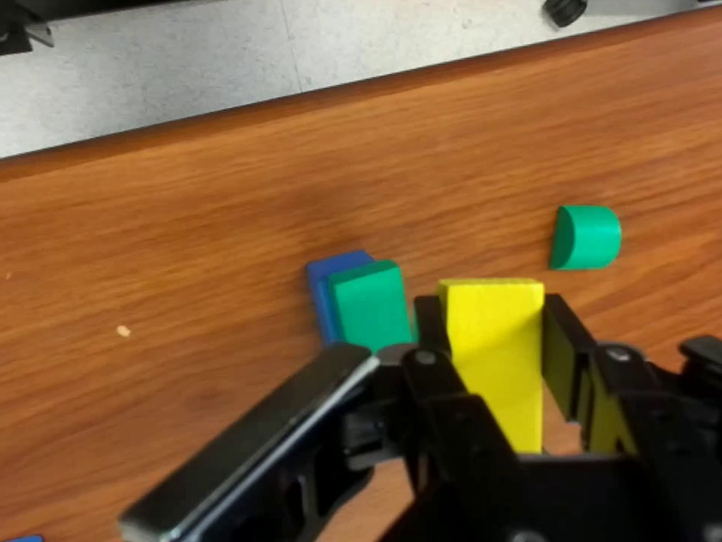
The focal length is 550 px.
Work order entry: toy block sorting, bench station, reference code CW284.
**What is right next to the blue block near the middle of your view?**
A green block

**10 centimetres: is the spot at (435,192) farther than that from the camera? Yes or no?**
Yes.

**I wonder if the spot at (554,31) is further away from the camera than the long yellow block at (496,369). Yes or no?**
Yes.

**For my depth test, please say which of the spot at (34,123) and the spot at (282,155) is the farther object.**
spot at (34,123)

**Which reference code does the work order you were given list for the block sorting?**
The reference code listed is CW284.

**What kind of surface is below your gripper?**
A wood-grain tabletop

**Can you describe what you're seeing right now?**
My black gripper is holding a yellow block above a wood-grain table with green and blue blocks on it, and a pale floor shows beyond the table's edge.

